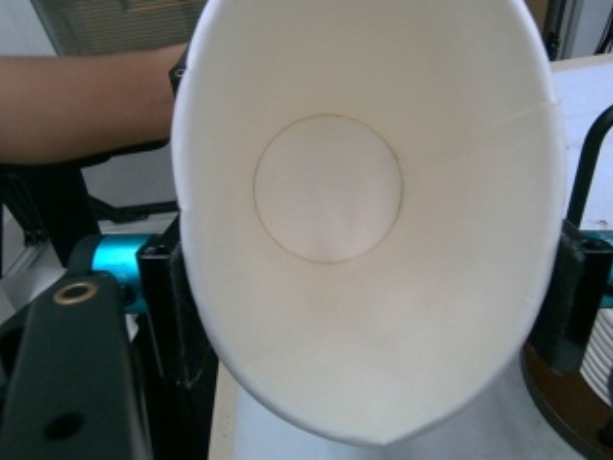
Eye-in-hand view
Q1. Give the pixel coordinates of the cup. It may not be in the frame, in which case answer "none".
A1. x=330, y=192

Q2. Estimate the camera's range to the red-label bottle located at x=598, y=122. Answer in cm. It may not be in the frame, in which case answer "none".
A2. none

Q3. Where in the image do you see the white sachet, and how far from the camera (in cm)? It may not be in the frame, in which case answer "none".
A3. none

